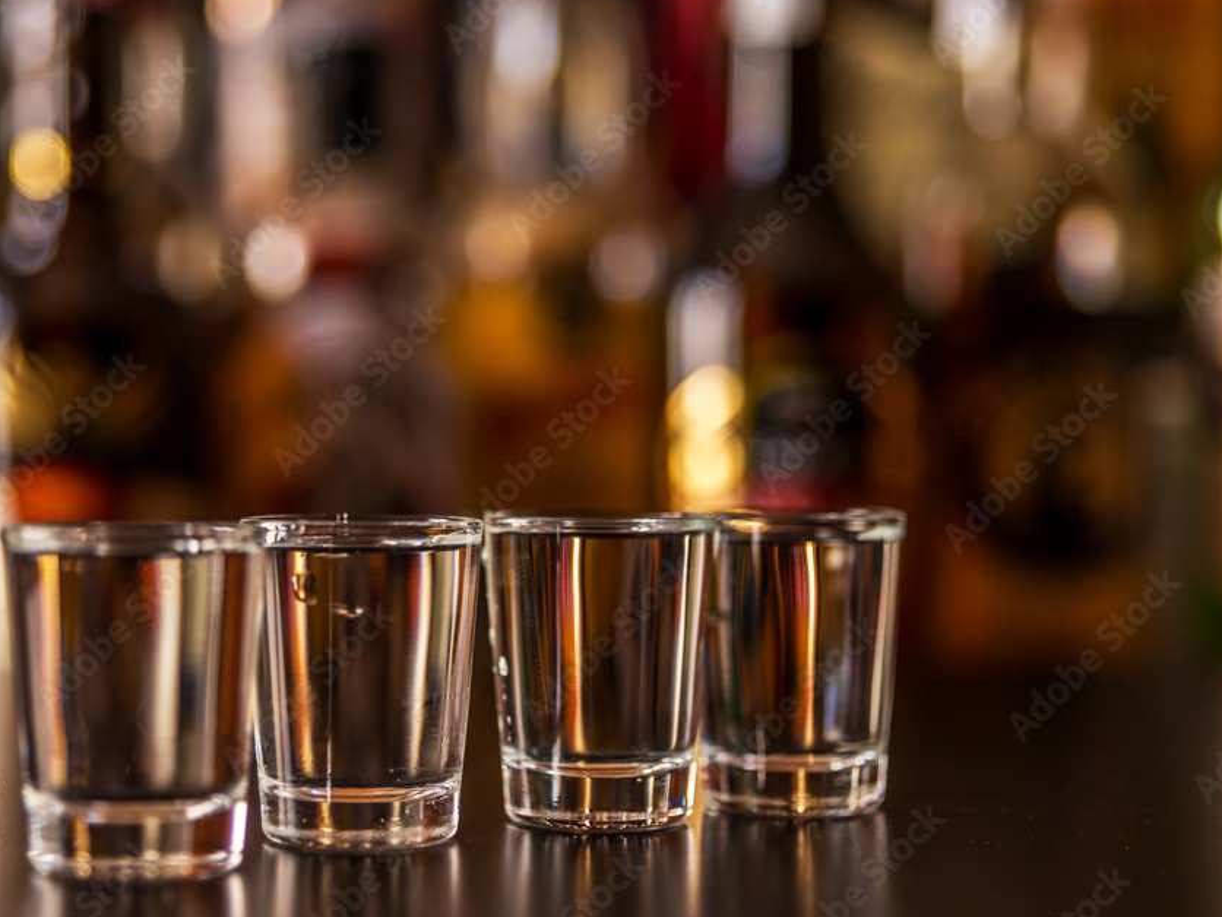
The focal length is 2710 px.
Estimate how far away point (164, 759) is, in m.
0.480
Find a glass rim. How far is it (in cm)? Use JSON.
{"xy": [129, 538], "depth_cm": 47.9}
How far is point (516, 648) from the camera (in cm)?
53.6
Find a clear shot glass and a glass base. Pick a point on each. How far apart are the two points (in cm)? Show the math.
Clear shot glass: at (135, 695), depth ≈ 47.8 cm
Glass base: at (133, 835), depth ≈ 48.3 cm
Difference in the image plane ≈ 2.6 cm
Depth difference = 48.3 − 47.8 = 0.5 cm
Distance = √(difference in the image plane² + depth difference²) = √(2.6² + 0.5²) = 2.6 cm
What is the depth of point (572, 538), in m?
0.530
